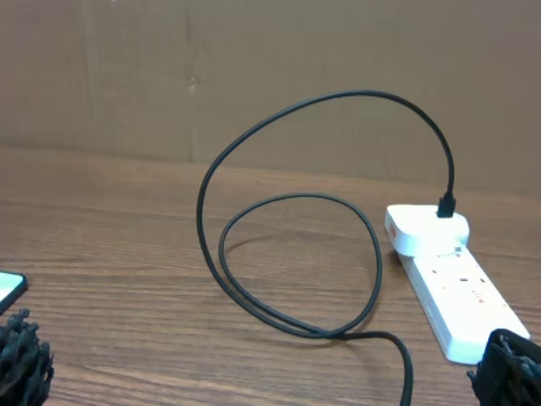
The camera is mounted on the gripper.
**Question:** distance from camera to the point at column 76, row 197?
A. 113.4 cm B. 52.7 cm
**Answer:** B.

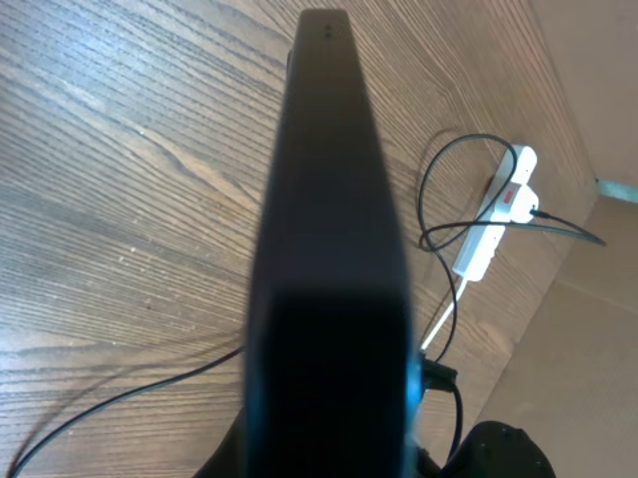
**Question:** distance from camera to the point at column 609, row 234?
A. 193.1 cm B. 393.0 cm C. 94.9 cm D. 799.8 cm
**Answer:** C.

